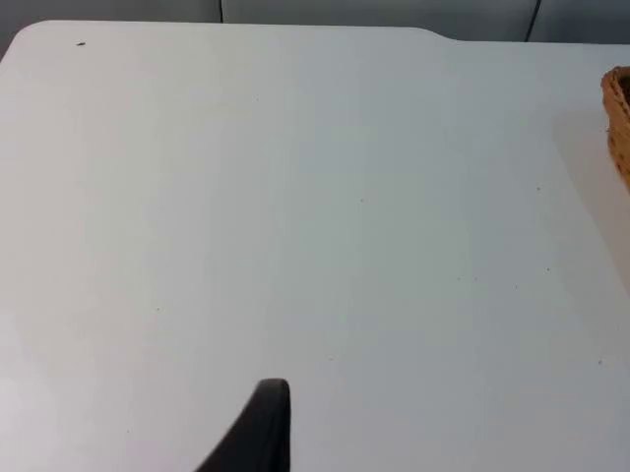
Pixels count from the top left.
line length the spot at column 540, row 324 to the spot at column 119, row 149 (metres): 0.41
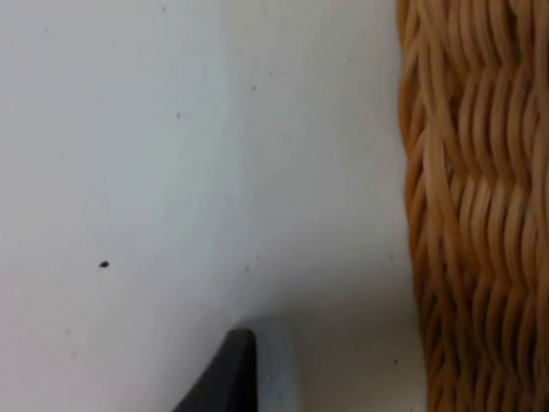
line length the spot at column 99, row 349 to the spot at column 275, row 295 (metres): 0.04
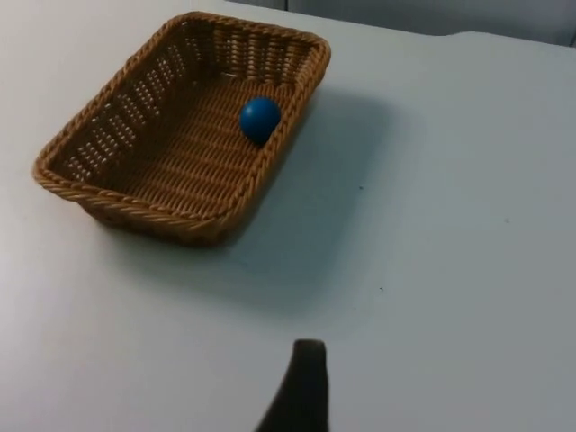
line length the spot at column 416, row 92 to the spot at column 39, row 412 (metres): 0.51
